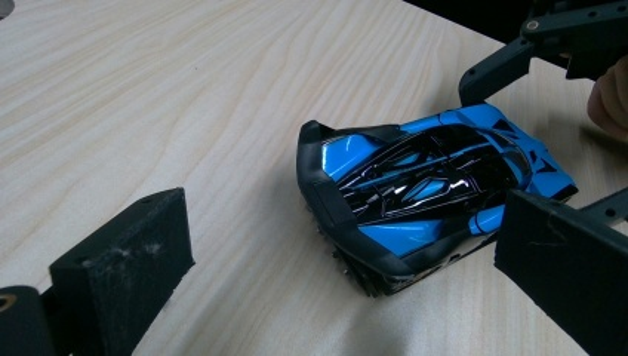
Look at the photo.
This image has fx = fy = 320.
1. How much extra depth does pixel 296,63 have over pixel 280,269? In centimetres, please.
That's about 8.6 cm.
2. How far are pixel 280,269 and pixel 288,190 from each other? In centimetres, please.
About 3.7 cm, straight-line.
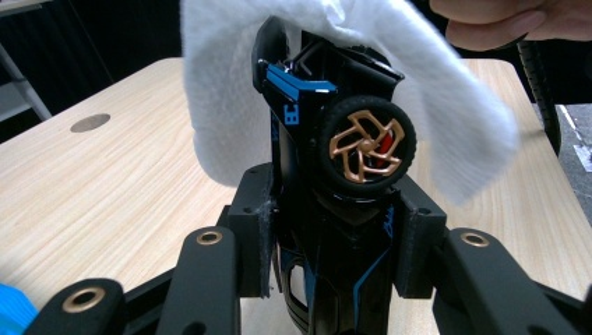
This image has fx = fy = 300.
3. How much extra depth does pixel 191,226 have over pixel 451,284? In centimetres, please.
That's about 16.6 cm.
4. How far are pixel 571,16 and pixel 191,226 from each other? In centimetres, please.
About 26.7 cm, straight-line.
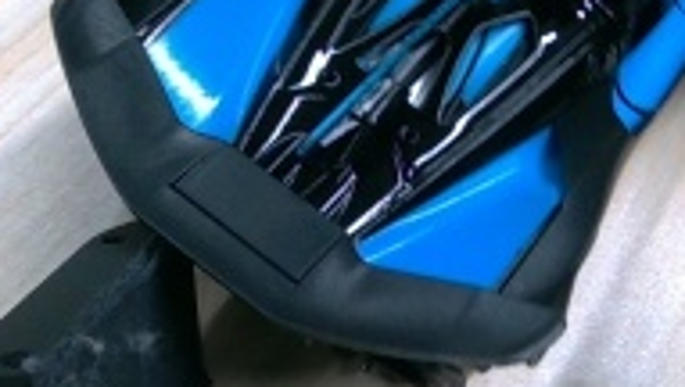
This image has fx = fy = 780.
5. How much extra depth does pixel 41,245 have over pixel 313,335? In centimetres, please.
That's about 3.7 cm.
6. How far are pixel 313,335 and pixel 303,256 from each other? In centimetres, please.
About 0.8 cm, straight-line.
